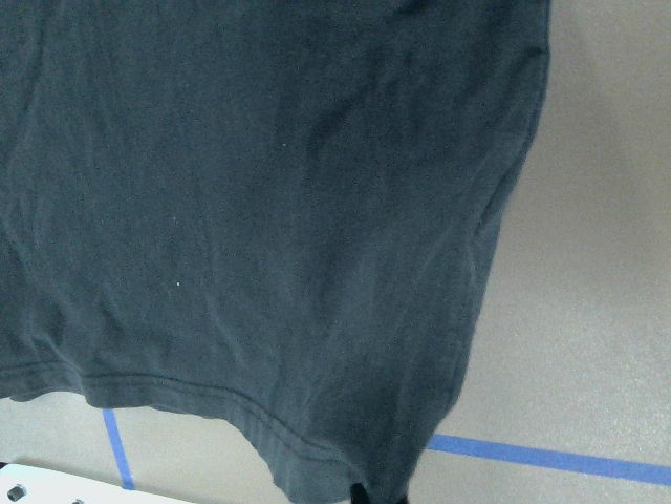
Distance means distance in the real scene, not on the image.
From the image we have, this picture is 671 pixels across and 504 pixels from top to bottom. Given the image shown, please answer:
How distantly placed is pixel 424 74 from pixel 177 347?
0.654 ft

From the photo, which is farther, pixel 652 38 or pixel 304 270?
pixel 304 270

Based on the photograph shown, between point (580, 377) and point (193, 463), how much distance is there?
239 mm

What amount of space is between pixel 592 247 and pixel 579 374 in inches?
2.28

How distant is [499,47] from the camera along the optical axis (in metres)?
0.182

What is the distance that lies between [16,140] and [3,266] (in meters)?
0.088

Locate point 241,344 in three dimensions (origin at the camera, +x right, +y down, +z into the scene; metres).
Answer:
(-0.052, 0.052, 0.265)

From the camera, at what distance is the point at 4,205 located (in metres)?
0.293

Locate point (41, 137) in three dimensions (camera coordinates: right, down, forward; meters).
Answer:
(-0.164, -0.063, 0.268)

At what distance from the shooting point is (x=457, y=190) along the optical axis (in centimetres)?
20.1

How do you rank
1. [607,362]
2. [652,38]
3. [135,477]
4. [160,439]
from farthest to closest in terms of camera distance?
[135,477], [160,439], [607,362], [652,38]

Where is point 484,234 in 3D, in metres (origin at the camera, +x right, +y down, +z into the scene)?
(0.062, -0.007, 0.202)

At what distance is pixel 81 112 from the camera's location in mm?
254

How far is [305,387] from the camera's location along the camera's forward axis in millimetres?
250

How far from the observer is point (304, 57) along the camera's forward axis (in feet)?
0.678

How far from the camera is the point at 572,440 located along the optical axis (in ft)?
0.725

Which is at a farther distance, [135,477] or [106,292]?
[135,477]

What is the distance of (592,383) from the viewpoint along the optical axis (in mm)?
210

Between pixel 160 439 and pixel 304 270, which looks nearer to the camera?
pixel 304 270

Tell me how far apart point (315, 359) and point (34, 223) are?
0.190 meters

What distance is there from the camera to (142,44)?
0.756 ft

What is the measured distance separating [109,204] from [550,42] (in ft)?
0.746

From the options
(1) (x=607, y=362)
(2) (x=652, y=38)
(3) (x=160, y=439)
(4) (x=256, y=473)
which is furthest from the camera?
(3) (x=160, y=439)
